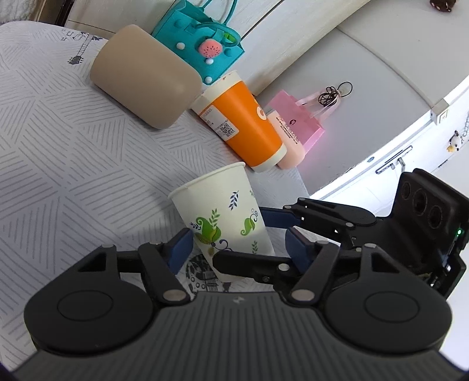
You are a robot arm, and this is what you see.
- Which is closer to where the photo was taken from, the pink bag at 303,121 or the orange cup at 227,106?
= orange cup
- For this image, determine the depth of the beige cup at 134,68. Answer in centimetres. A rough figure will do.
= 16
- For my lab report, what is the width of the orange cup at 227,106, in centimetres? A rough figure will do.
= 7
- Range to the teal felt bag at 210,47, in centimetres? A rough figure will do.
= 58
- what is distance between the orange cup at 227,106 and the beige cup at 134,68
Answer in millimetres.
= 126
